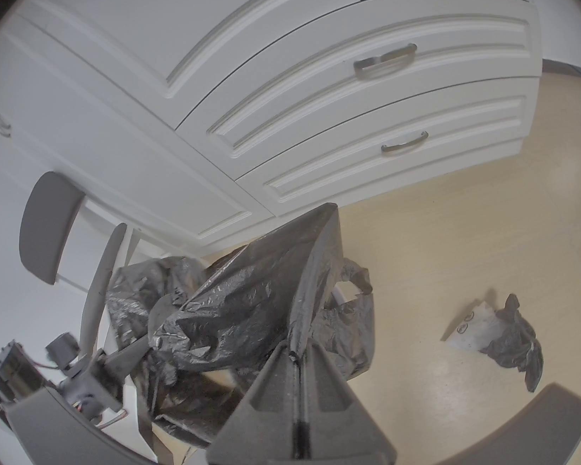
Roughly how far is the point at (406, 170) from the point at (242, 179) in the actual scene (millimetres)? Answer in a sentence. Answer: The point at (242, 179) lies at a distance from the point at (406, 170) of about 420 mm.
Roughly how far is the point at (220, 116) from the point at (261, 174) in the actual scene (millimetres)? Answer in a sentence. Answer: The point at (261, 174) lies at a distance from the point at (220, 116) of about 165 mm.
Roughly how far is the point at (401, 355) from the point at (420, 378) in the actual scene (millimetres)? Answer in a sentence. Answer: The point at (420, 378) lies at a distance from the point at (401, 355) of about 65 mm.
Depth to the point at (242, 179), please. I need it in millimetres. Answer in a sentence. Answer: In this image, the depth of the point at (242, 179) is roughly 447 mm.
The point at (406, 170) and the point at (236, 245): which is further from the camera? Answer in a sentence. Answer: Of the pair the point at (406, 170) and the point at (236, 245), the one farther out is the point at (236, 245).
